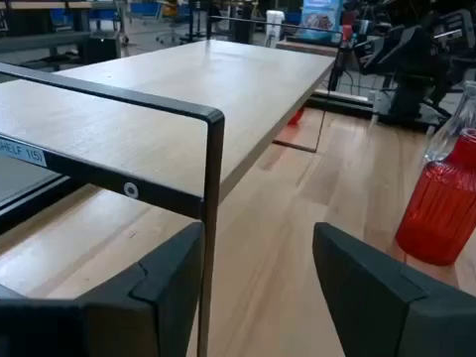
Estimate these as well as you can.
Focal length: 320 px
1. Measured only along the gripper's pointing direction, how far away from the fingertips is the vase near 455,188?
~16.4 centimetres.
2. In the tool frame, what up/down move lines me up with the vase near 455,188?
Down 4.6 centimetres.
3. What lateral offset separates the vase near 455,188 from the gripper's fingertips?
Right 18.3 centimetres.
